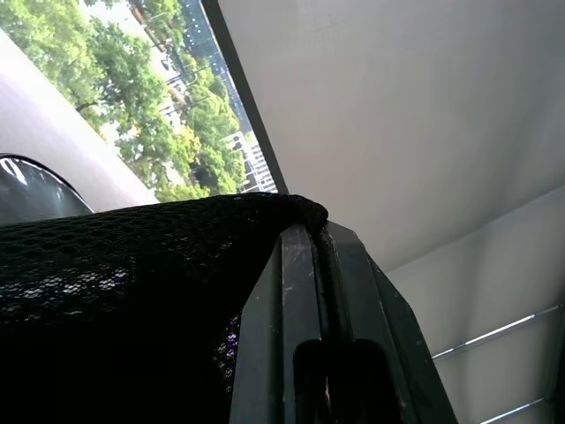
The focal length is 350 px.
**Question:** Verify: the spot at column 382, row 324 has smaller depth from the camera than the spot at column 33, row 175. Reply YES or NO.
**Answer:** YES.

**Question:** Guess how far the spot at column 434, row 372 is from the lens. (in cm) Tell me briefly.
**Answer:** It's roughly 6.1cm from the lens.

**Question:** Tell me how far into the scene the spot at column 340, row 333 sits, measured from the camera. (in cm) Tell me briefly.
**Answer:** That's 6.3cm.

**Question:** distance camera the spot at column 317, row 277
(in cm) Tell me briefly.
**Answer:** Estimated at 7.4cm.

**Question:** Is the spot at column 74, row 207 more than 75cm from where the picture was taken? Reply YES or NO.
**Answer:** NO.

